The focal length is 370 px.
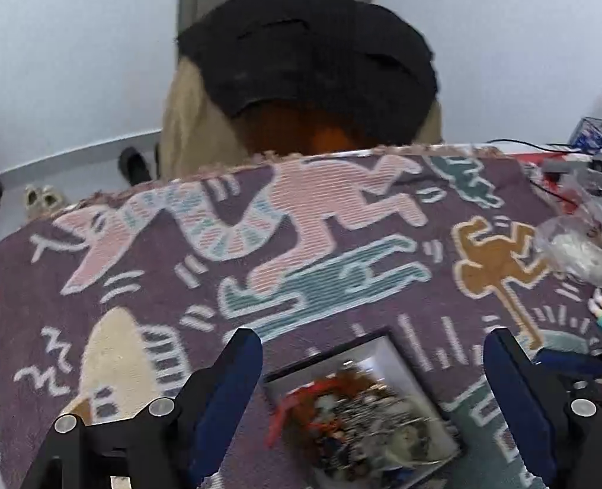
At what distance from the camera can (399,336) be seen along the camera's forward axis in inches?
12.91

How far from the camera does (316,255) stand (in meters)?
0.382

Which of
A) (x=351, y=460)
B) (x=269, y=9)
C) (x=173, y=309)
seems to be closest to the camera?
(x=351, y=460)

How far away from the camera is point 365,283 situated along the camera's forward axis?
363mm

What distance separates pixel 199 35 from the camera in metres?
0.507

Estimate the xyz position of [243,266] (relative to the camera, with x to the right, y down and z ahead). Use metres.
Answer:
(-0.058, 0.022, 0.364)

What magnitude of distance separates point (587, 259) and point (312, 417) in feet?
1.291

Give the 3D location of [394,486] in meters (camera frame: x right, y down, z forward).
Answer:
(0.060, 0.179, 0.220)

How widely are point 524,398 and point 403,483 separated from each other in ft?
0.629

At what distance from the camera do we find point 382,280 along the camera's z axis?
0.368 m

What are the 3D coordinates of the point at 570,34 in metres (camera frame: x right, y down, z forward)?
(0.693, -0.577, 0.655)

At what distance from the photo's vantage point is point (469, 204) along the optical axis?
464mm

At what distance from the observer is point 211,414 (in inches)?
3.32

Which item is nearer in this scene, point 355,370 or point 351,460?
point 351,460

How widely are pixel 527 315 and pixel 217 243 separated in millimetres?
351

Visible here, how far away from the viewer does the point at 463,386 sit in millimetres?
294

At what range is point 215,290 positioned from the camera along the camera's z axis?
1.123 ft

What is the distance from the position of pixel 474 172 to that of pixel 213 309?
1.379 ft

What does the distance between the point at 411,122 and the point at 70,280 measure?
594 mm

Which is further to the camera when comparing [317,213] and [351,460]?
[317,213]

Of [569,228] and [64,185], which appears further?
[64,185]

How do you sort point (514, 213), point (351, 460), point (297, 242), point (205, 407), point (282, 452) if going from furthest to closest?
point (514, 213) → point (297, 242) → point (282, 452) → point (351, 460) → point (205, 407)

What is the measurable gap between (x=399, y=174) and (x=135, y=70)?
1378 mm
